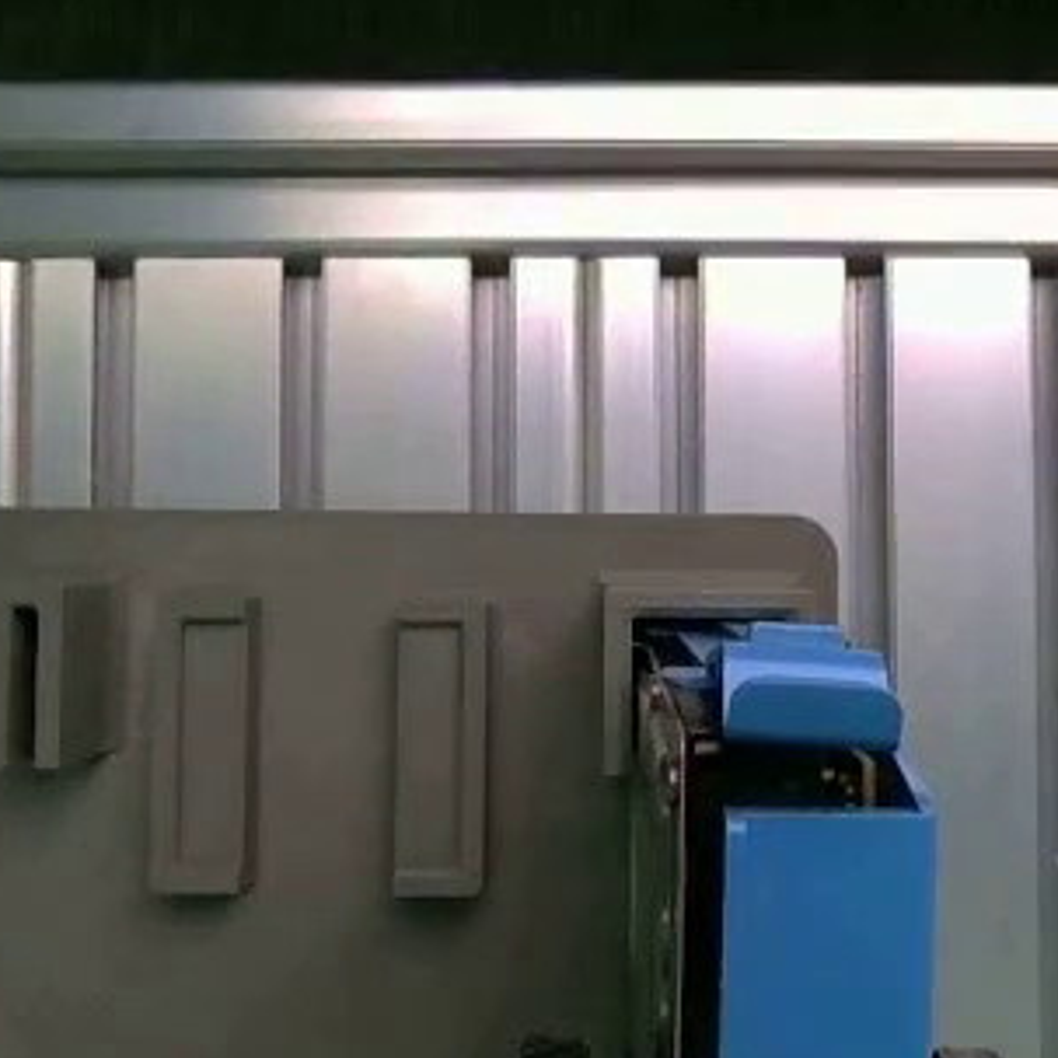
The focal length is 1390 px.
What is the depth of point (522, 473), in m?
0.29
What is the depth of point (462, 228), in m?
0.29
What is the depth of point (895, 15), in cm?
111.9
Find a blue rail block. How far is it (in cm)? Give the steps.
Location: (794, 686)
Endpoints: (719, 680), (890, 689)
Size in the image = sqrt((890 - 719)**2 + (689 - 680)**2) = 171 px
True size ~ 1.6 cm
Depth = focal length * true size / size in the image = 1390 * 1.6 / 171 = 13.0 cm
